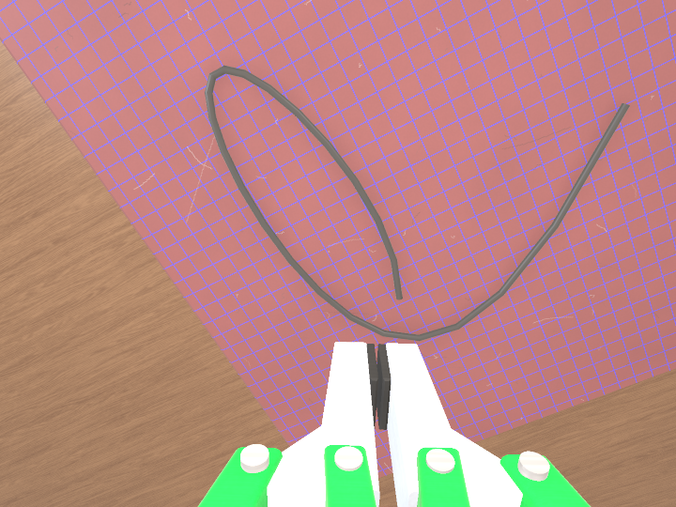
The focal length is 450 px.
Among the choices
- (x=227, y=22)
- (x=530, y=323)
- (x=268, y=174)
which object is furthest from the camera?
(x=530, y=323)

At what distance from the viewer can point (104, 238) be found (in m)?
1.219

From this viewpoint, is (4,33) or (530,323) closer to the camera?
(4,33)

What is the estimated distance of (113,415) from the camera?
144.2cm

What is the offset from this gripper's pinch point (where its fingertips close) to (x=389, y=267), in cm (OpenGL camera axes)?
(1.7, 2.1, -12.1)

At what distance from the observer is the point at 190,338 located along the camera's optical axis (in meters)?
1.333

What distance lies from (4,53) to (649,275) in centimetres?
134.2

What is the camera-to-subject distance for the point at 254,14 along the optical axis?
0.190m

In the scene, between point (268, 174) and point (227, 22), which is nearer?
point (227, 22)

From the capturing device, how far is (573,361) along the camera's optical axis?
252mm

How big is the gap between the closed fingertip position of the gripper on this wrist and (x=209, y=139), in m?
0.145

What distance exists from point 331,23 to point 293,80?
28 millimetres

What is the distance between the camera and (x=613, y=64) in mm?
196

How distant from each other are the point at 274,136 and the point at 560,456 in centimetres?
166.2

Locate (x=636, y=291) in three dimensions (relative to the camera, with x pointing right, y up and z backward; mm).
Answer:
(157, -20, -236)

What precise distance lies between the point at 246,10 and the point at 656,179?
0.204 meters

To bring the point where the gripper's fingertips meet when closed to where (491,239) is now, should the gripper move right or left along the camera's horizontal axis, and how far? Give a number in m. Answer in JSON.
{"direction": "right", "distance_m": 0.068}

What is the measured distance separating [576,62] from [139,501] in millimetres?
1870

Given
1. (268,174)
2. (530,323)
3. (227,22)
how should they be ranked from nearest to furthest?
1. (227,22)
2. (268,174)
3. (530,323)

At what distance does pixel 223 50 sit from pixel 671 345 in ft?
0.911

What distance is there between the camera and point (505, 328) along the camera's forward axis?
244 millimetres

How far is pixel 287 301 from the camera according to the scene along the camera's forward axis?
0.240 m

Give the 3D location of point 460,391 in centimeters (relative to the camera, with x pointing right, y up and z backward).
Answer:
(7.1, -8.0, -26.0)

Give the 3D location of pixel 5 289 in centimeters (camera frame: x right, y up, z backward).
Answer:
(-95.2, -10.3, -128.0)

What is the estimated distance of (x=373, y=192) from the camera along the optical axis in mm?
217
